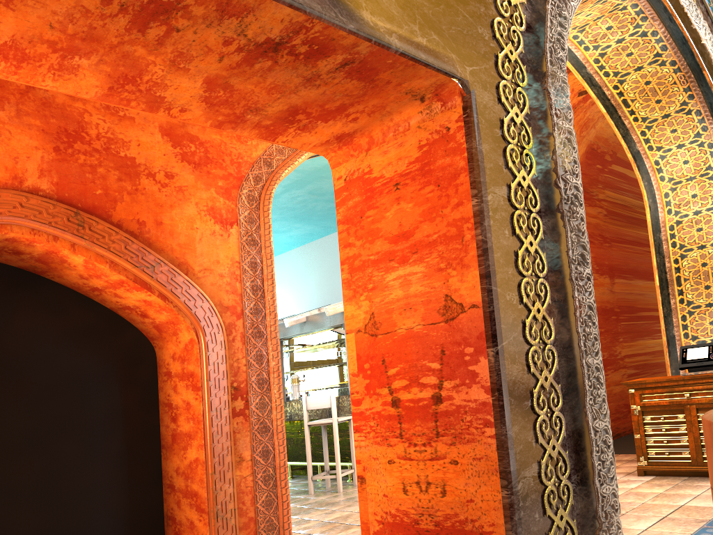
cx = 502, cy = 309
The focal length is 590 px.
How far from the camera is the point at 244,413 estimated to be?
5.03 m

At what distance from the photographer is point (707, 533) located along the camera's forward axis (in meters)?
4.26

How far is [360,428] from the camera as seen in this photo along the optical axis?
3.33 meters

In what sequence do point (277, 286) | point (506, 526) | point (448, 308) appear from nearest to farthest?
1. point (506, 526)
2. point (448, 308)
3. point (277, 286)

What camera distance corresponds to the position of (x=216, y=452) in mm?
4768

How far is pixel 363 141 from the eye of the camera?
10.8ft

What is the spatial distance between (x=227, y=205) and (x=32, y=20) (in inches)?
127

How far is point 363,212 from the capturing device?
3.33m

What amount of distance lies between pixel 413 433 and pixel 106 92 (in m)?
2.08

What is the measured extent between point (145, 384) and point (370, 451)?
3097mm

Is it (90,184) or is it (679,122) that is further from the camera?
(679,122)

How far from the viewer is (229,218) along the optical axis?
5.17 m

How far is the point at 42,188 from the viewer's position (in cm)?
415

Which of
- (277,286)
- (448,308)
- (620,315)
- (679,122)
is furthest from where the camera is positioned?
(277,286)

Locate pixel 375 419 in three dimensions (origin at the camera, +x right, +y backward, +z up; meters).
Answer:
(-0.67, -3.24, -0.60)

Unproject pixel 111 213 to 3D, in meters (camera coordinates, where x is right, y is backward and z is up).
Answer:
(-2.94, -4.47, 0.73)

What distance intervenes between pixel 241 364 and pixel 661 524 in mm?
3718

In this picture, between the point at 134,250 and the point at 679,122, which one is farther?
the point at 679,122

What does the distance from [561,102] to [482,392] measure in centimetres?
167

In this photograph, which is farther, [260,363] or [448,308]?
[260,363]

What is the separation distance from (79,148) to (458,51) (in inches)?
130

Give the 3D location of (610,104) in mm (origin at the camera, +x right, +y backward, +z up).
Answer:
(1145, -6333, 2198)

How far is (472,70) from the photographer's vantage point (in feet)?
9.42
